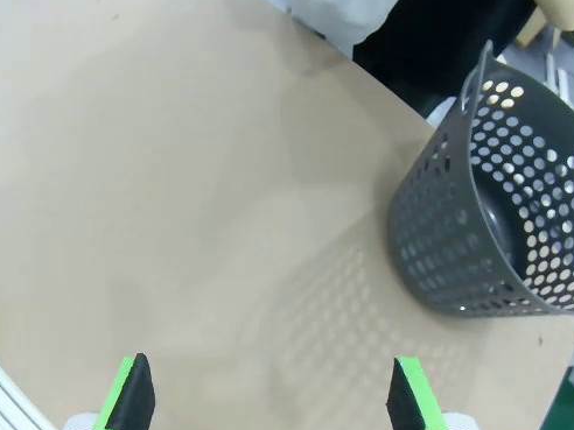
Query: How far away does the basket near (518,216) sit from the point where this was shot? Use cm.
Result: I'd say 52.2 cm.
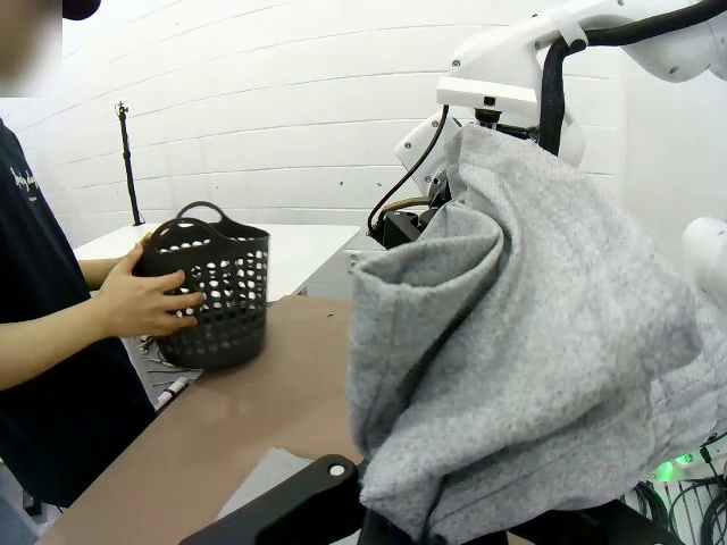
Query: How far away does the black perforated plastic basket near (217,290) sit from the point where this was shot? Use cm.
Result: I'd say 57.9 cm.
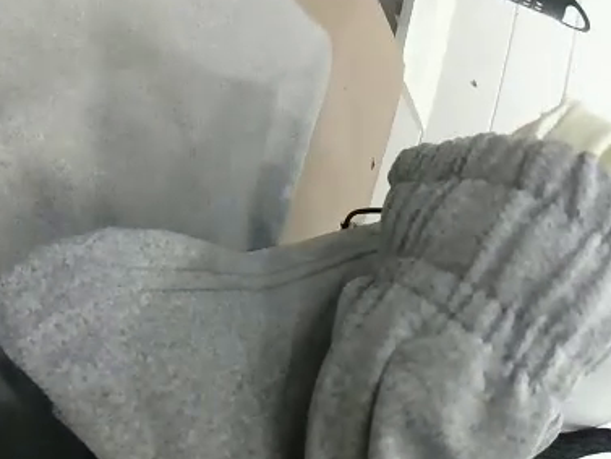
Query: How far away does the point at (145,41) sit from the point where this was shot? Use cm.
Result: I'd say 19.1 cm.
